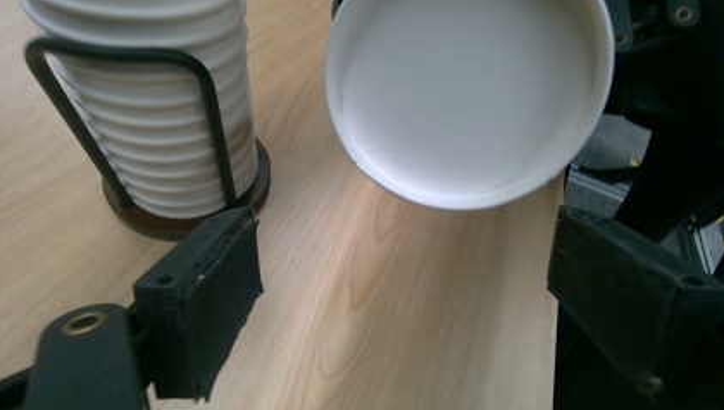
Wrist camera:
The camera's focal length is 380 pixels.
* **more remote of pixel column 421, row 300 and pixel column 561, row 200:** Pixel column 561, row 200
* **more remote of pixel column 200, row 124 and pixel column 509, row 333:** Pixel column 509, row 333
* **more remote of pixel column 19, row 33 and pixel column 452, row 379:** Pixel column 19, row 33
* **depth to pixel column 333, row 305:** 9 inches
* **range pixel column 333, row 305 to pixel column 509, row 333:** 4 inches
